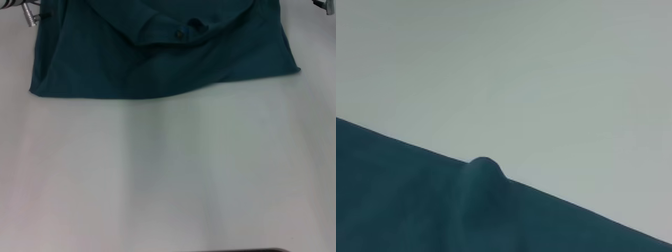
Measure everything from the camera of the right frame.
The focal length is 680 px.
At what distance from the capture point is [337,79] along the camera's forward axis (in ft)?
1.645

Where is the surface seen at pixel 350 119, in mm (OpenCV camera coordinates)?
(-105, -5, 463)

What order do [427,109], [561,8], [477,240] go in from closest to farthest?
[477,240] < [427,109] < [561,8]

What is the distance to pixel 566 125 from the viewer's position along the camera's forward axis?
0.515 m

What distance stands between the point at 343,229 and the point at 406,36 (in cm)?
24.6

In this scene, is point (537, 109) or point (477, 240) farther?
point (537, 109)

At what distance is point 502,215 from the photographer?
0.407 meters

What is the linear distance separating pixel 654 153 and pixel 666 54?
180mm

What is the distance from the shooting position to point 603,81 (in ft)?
1.919

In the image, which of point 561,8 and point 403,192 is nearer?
point 403,192

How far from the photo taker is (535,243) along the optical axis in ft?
1.298

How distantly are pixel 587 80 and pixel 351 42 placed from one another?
199 mm

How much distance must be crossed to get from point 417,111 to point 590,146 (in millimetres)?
126

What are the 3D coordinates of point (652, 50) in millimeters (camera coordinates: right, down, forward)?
(142, -73, 660)

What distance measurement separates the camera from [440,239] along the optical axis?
1.253 ft

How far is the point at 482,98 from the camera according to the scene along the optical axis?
20.47 inches

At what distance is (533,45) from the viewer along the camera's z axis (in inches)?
24.21

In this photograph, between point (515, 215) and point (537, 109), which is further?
point (537, 109)

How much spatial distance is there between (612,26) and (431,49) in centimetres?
21.0

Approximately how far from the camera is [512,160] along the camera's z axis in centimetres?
46.2

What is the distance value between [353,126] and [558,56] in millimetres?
226

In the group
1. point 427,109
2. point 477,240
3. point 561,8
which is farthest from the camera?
point 561,8

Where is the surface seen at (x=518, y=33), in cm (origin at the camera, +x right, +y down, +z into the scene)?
(1.4, -8.6, 63.2)
